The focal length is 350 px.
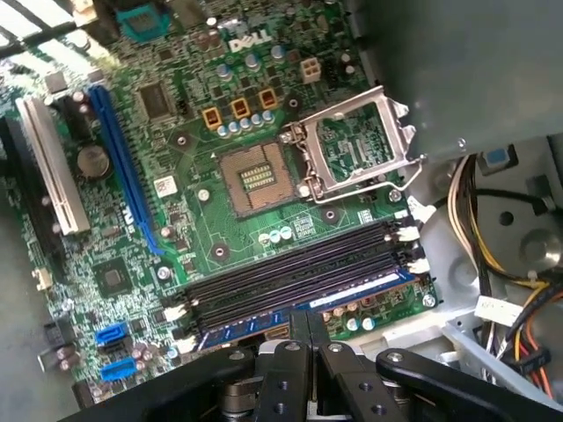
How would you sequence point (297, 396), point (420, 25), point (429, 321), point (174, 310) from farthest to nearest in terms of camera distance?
point (429, 321) → point (174, 310) → point (420, 25) → point (297, 396)

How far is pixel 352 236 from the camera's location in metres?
0.220

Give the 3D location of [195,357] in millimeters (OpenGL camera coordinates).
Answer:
(-57, -94, -229)

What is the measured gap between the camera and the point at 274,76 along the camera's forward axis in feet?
0.726

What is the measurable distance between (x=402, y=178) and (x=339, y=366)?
0.161m

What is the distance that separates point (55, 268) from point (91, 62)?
0.445 feet

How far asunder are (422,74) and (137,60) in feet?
0.565

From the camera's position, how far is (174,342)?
0.748 feet

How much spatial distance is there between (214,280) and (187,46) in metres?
0.150

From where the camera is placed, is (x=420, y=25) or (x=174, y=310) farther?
(x=174, y=310)

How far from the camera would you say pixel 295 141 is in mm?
218

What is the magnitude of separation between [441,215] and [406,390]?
16.0cm

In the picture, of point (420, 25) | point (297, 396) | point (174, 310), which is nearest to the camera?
point (297, 396)

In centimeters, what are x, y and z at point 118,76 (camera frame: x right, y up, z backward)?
(-10.5, 8.9, -22.1)

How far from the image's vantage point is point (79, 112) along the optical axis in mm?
215

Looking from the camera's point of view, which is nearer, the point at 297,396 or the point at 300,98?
the point at 297,396

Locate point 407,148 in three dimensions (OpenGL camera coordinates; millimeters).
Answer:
(71, 38, -196)

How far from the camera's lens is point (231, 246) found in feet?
0.741

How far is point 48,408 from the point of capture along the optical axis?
20.6 cm

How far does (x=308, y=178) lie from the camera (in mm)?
218

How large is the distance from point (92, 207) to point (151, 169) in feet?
0.151

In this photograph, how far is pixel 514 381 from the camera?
0.523 ft
